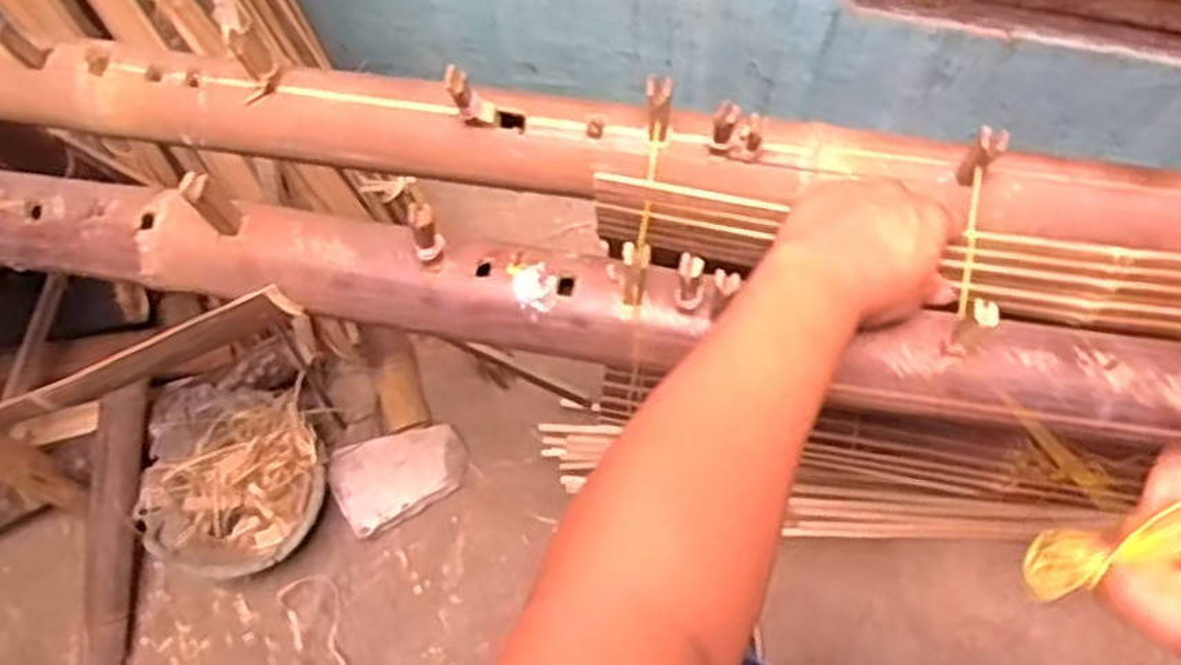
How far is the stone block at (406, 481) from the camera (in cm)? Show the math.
Edge pixels: (336, 503), (461, 440)
Physical span ~ 20.8 cm
Span in pixels = sqrt((461 - 336)**2 + (503 - 440)**2) = 140 px
Focal length ~ 950 px
Depth = focal length * physical span / span in pixels = 950 * 20.8 / 140 = 141.1 cm
